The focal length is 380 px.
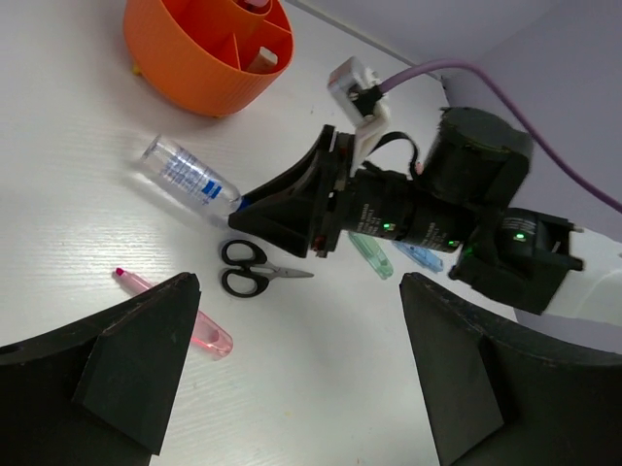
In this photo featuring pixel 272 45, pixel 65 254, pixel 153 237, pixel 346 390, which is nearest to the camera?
pixel 65 254

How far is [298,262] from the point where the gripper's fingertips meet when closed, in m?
0.279

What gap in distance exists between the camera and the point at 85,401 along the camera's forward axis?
7.7 centimetres

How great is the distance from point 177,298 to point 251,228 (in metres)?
0.224

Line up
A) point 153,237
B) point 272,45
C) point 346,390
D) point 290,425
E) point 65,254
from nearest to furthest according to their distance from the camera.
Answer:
point 65,254 < point 153,237 < point 290,425 < point 272,45 < point 346,390

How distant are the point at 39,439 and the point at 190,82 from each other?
329 mm

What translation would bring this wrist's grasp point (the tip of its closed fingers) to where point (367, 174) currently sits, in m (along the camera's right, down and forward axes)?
(0.049, -0.068, 0.157)

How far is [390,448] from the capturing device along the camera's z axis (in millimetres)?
432

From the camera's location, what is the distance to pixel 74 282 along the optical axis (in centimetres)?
28.1

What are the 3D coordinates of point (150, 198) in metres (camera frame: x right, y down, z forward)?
(-0.146, -0.036, 0.338)

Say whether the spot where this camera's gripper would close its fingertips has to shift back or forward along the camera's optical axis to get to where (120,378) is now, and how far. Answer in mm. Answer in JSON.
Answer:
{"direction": "back", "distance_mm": 58}

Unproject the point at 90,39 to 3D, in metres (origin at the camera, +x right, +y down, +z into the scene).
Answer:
(-0.206, -0.184, 0.347)

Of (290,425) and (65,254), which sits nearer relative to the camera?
(65,254)

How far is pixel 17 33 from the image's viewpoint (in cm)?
30.8

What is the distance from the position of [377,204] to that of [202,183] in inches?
6.08

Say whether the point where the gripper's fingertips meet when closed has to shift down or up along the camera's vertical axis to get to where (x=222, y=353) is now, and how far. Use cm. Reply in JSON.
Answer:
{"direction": "down", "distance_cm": 8.5}

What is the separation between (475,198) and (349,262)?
8.60 inches

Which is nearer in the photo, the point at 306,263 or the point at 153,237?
the point at 153,237

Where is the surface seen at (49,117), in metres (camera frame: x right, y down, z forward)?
(-0.214, -0.097, 0.304)

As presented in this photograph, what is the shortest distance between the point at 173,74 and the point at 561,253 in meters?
0.354

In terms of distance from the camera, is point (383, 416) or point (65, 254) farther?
point (383, 416)

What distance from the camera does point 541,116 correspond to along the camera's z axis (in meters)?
0.770

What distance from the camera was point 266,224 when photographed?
1.123ft

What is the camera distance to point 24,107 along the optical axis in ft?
0.966

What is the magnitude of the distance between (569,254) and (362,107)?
0.623 feet

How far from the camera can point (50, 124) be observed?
0.303 metres

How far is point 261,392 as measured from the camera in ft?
1.154
